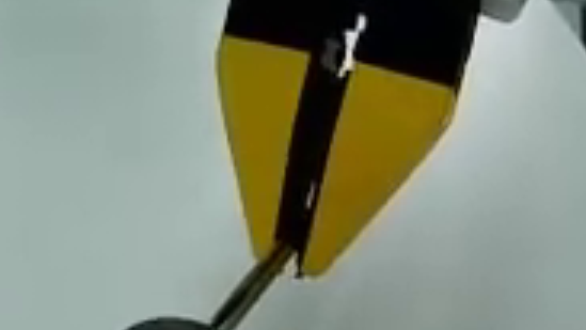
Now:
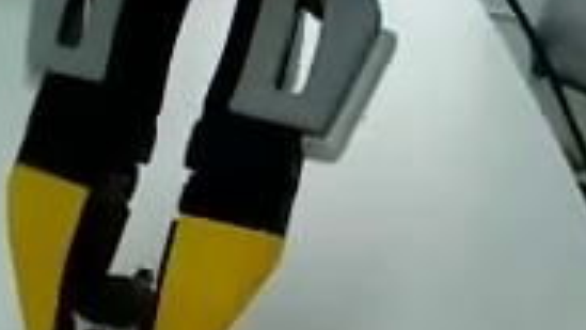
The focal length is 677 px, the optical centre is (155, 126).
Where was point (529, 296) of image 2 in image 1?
out of view
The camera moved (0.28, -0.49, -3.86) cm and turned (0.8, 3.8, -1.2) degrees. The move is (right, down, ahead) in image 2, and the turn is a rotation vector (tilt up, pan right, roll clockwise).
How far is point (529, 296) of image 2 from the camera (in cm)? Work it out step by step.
Match in image 1: out of view, so can't triangulate
Depth: about 26.5 cm
